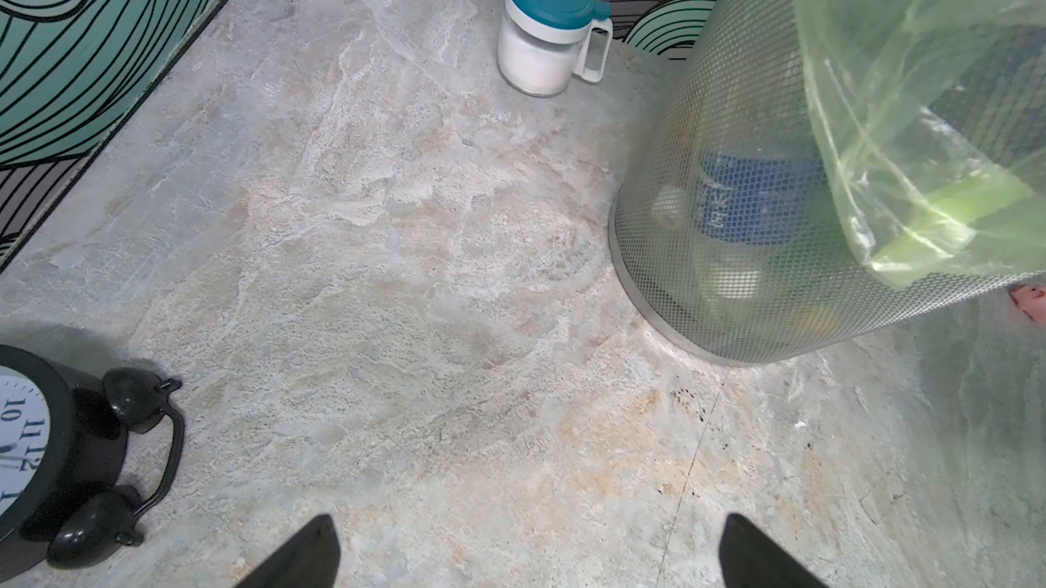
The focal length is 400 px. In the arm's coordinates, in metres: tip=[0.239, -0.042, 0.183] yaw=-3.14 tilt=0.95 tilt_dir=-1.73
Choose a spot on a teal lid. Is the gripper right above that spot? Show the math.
Teal lid: pixel (548, 25)
Going straight down, the gripper lands at: (460, 522)
Gap right in the picture ≈ 0.046 m
Gap up in the picture ≈ 0.374 m
Picture right, in the arm's axes = (cos(yaw), sin(yaw)) = (cos(-3.14), sin(-3.14)) = (-1.000, -0.002)
Picture up, in the arm's axes = (-sin(yaw), cos(yaw)) = (0.002, -1.000)
Move = gap right × picture right + gap up × picture up = 0.046 × (-1.000, -0.002) + 0.374 × (0.002, -1.000) = (-0.045, -0.374) m
Target = tip + move = (0.239, -0.042) + (-0.045, -0.374) = (0.194, -0.416) m
Length of the move = √((-0.045)² + (-0.374)²) = 0.377 m
Lined up (within 0.02 m)? 0.377 ≥ 0.02, so no
